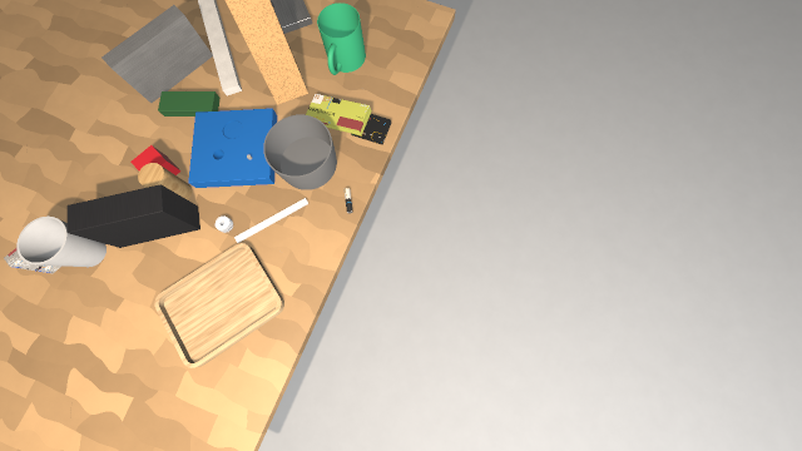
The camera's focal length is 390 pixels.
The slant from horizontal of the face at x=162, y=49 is 90 deg.
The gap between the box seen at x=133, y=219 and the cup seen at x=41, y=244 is 12 millimeters.
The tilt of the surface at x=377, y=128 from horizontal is 1 deg.
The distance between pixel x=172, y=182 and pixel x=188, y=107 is 166 millimeters.
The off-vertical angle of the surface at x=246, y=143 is 89 deg.
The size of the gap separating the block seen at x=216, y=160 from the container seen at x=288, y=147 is 7 millimeters.
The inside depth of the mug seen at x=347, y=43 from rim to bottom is 87 millimeters.
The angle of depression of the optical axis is 75 deg.
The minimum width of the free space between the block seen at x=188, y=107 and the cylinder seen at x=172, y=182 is 131 millimeters.
